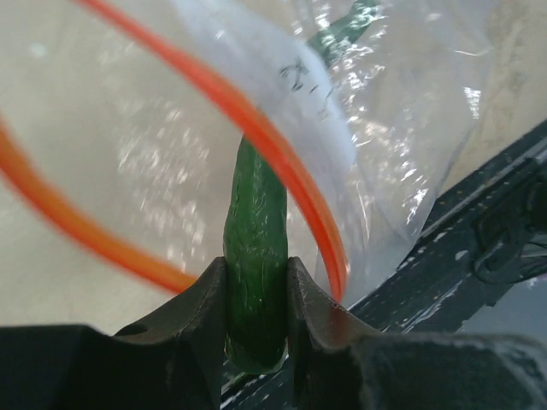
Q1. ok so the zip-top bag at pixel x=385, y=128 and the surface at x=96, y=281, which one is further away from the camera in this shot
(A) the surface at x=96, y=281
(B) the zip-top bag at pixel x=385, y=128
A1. B

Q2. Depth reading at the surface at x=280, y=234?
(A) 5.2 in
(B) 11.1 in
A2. A

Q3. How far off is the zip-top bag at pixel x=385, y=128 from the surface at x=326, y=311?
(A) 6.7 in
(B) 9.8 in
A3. B

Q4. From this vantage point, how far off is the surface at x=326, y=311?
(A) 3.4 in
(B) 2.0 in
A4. A

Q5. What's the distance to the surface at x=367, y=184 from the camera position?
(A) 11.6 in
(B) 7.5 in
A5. A

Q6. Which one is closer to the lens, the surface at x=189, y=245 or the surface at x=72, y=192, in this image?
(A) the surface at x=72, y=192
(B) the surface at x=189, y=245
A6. A

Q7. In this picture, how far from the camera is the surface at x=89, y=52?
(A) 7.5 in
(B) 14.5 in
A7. A

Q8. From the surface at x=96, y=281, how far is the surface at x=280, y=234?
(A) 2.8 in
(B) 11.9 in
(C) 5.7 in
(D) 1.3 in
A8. C

